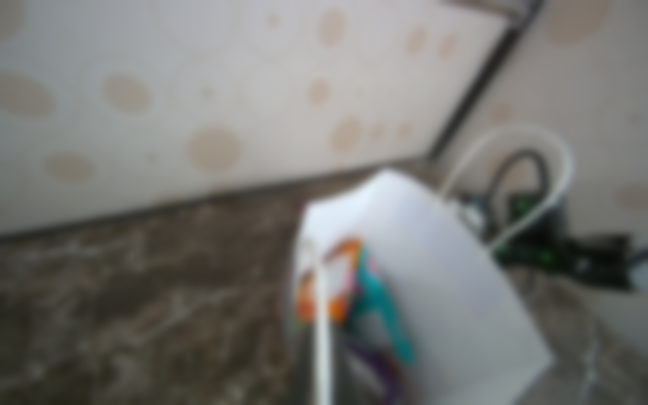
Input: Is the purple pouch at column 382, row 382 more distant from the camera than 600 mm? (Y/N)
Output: N
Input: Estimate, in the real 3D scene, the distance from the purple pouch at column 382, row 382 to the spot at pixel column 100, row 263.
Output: 467 mm
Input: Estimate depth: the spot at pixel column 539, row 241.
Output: 371 mm
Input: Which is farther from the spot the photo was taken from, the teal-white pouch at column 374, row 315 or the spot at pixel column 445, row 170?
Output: The spot at pixel column 445, row 170
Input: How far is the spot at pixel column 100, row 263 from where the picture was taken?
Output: 378 mm
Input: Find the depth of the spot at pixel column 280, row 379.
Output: 331 mm
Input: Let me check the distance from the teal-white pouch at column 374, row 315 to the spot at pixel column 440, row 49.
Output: 604 mm
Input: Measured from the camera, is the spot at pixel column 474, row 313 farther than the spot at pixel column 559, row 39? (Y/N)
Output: N
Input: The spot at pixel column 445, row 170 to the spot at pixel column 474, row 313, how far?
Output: 767 mm
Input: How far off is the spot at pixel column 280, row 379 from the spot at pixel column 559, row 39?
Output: 915 mm
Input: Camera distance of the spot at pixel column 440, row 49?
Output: 560 mm
